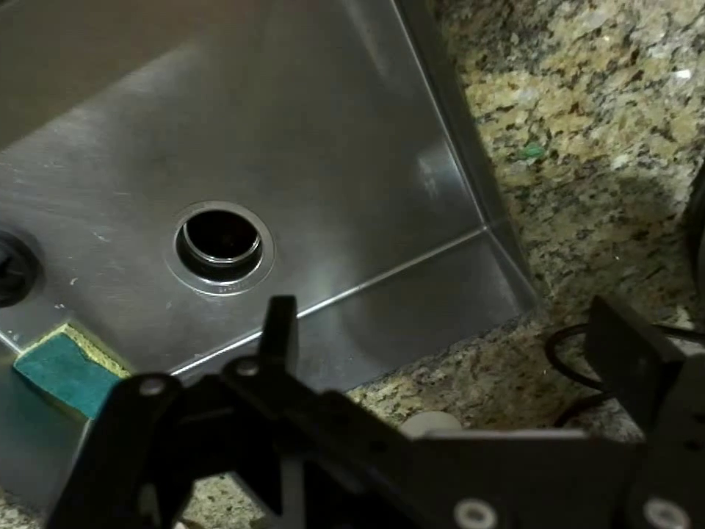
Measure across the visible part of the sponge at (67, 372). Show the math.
Actual size ≈ 8.0 cm
Endpoints: (50, 395), (91, 342)
Apparent size = √((91 - 50)² + (395 - 342)²) = 67 px
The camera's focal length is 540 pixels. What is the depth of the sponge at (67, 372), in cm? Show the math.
Distance = focal length · actual size / apparent size = 540 · 8.0 / 67 = 64.5 cm
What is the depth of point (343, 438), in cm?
8.7
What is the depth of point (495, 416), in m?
0.51
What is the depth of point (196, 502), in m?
0.53
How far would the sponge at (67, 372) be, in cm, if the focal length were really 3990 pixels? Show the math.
Distance = focal length · actual size / apparent size = 3990 · 8.0 / 67 = 476.4 cm
